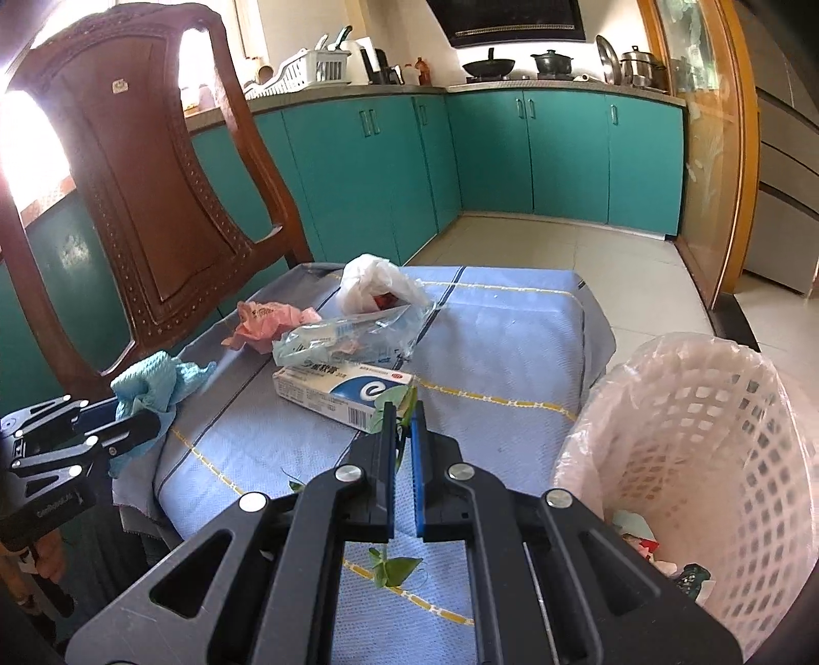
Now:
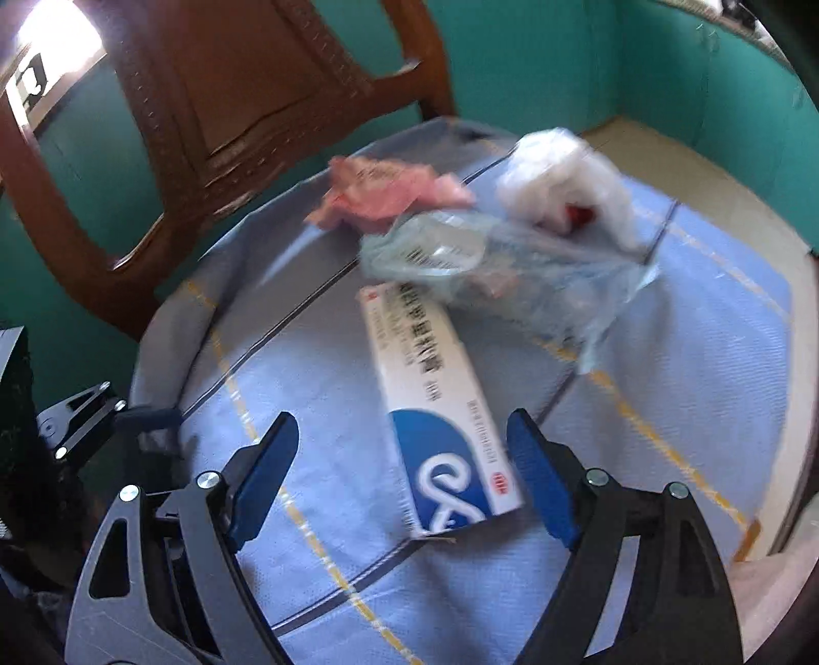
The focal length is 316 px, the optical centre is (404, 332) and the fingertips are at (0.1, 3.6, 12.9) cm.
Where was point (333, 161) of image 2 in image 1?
[238, 304]
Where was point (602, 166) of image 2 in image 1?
[387, 267]
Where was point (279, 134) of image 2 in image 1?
[202, 288]
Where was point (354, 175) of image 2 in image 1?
[250, 313]
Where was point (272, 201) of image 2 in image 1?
[199, 337]
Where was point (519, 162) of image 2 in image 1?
[344, 281]
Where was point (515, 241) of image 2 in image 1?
[351, 324]
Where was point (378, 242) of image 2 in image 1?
[279, 345]
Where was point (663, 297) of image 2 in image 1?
[450, 324]
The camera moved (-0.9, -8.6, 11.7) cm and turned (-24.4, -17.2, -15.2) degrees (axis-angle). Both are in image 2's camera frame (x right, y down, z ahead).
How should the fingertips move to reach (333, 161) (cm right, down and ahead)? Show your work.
Same point in image 1: (238, 304)
Lens distortion: too large to triangulate
Estimated depth ≈ 22.6 cm
Right of the camera ≈ -5.8 cm
Down from the camera ≈ -14.0 cm
Offset = (right, down, depth) − fingertips = (-5.8, -14.0, 22.6) − (0.1, 3.6, 12.9) = (-5.9, -17.6, 9.7) cm
Would closing now pinch that exact spot? no
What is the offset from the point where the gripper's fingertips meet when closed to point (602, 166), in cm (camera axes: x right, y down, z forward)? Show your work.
Same point in image 1: (387, 267)
Lens distortion: too large to triangulate
Estimated depth ≈ 14.0 cm
Right of the camera ≈ 11.6 cm
Down from the camera ≈ -9.8 cm
Offset = (right, down, depth) − fingertips = (11.6, -9.8, 14.0) − (0.1, 3.6, 12.9) = (11.5, -13.4, 1.1) cm
Would closing now pinch that exact spot? no
